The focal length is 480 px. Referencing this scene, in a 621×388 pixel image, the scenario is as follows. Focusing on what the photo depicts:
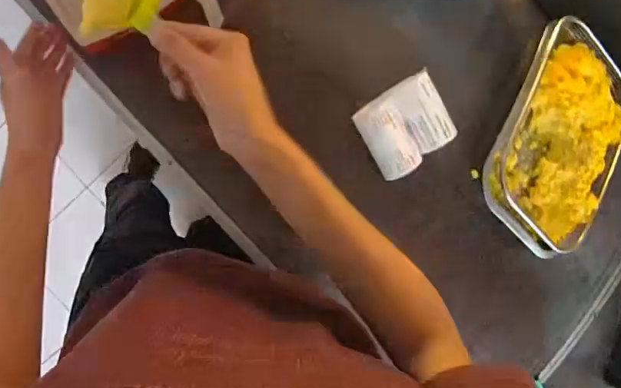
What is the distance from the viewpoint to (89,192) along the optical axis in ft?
3.632

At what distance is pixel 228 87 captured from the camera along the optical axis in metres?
0.328

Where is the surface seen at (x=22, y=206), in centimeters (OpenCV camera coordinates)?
(-22.0, 1.4, 31.8)

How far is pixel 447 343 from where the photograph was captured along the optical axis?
36.1 cm

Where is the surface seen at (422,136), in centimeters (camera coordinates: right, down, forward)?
(12.5, -5.9, 51.2)

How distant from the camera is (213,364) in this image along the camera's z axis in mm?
256

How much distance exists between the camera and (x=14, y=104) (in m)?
0.314

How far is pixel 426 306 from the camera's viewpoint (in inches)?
14.23

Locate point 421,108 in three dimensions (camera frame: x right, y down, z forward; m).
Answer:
(0.125, -0.090, 0.507)

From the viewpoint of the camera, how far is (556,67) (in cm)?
58.4

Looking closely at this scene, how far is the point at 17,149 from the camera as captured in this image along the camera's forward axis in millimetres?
317

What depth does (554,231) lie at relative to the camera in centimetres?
60.2
